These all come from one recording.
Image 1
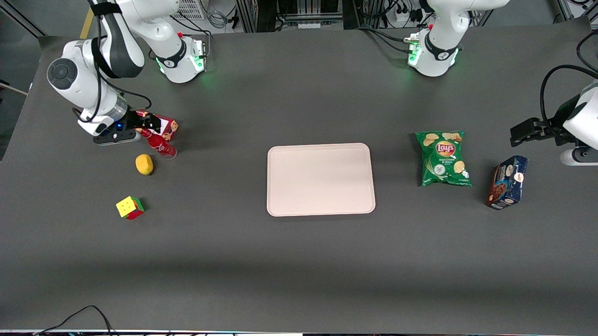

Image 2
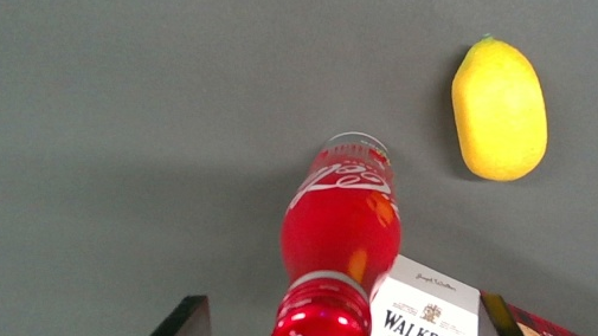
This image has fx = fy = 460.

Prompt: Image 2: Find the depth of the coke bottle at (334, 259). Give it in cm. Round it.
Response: 15 centimeters

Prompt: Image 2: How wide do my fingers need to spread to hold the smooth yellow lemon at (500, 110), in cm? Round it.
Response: 5 centimeters

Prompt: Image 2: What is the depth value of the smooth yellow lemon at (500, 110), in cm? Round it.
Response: 25 centimeters

